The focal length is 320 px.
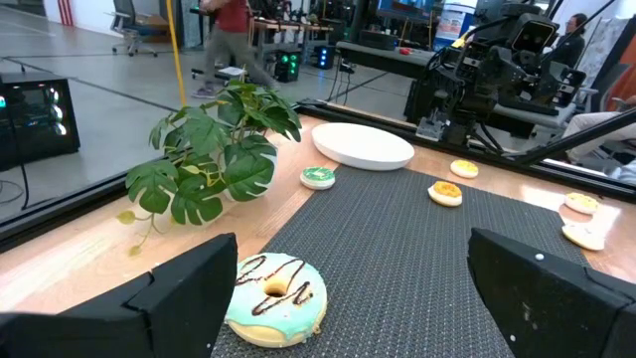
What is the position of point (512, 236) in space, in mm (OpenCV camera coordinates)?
(257, 72, 429)

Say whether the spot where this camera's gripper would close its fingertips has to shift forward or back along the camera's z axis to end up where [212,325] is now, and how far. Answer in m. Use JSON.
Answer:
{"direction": "back", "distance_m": 0.024}

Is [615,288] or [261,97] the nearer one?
[615,288]

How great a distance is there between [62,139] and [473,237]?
267.7 centimetres

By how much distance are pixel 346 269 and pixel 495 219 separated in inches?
10.72

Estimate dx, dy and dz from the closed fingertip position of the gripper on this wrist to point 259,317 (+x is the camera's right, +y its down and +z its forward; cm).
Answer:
(-5.2, 7.5, 11.4)

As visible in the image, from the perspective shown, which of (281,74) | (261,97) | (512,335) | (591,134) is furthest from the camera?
(281,74)

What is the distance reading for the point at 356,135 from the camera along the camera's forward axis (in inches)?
25.86

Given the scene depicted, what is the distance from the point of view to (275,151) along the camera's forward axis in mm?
360

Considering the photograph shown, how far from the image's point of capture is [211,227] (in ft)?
1.14

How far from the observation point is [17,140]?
1.89m

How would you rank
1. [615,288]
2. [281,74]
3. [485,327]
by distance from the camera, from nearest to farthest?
1. [615,288]
2. [485,327]
3. [281,74]

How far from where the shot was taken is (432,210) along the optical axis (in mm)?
456

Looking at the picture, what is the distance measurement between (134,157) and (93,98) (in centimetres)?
146.7

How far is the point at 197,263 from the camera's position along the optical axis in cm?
8.0

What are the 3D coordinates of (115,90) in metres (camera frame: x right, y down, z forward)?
(-2.201, -0.984, 3.428)

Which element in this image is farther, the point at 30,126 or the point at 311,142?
the point at 30,126

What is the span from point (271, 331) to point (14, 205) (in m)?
2.03

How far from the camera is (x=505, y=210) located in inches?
19.39

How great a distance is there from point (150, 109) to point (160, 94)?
54.6 cm

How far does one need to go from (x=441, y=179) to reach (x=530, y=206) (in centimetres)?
14.4

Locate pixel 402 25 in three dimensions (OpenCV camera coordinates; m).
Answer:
(0.352, -0.671, 1.367)

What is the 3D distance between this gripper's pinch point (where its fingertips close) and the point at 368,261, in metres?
0.24

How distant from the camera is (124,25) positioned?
5271mm

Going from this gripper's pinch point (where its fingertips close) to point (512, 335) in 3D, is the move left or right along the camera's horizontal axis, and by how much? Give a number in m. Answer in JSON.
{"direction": "right", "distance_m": 0.041}

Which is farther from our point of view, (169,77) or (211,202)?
(169,77)

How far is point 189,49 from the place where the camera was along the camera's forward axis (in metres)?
5.50
